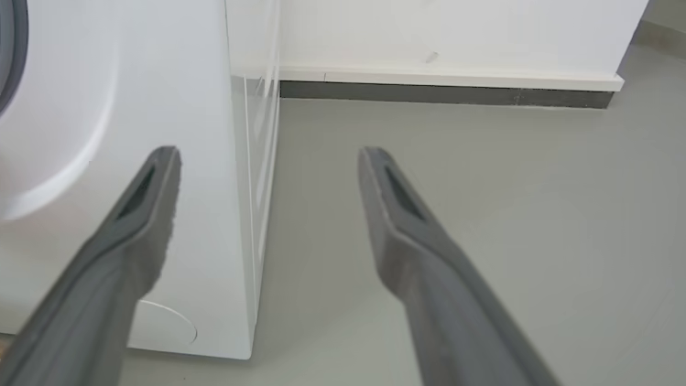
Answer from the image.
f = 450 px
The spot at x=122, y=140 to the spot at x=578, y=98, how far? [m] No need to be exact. About 0.99 m.
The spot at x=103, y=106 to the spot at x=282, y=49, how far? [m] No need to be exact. About 0.69 m.
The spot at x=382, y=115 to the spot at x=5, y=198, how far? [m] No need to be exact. About 0.74 m.
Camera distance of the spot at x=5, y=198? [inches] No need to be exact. Looks like 14 in.
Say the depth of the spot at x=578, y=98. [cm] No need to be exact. It's 103 cm away.
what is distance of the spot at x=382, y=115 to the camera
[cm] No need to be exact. It's 98 cm away.
